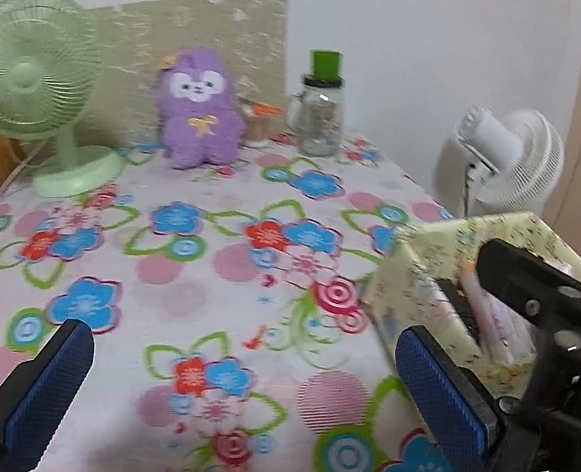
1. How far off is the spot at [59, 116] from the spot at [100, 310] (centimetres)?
28.4 centimetres
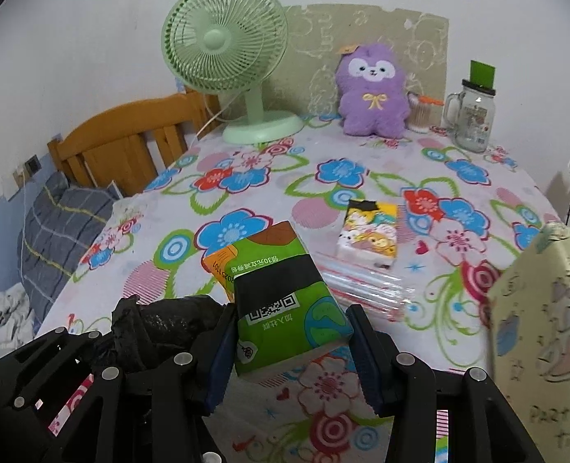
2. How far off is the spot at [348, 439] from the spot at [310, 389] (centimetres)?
4.4 centimetres
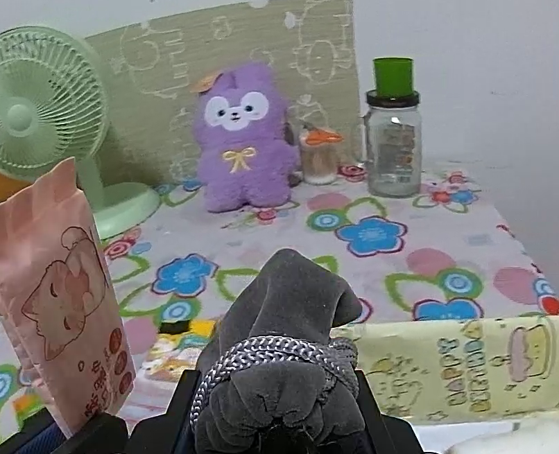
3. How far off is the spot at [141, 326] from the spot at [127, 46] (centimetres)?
46.6 centimetres
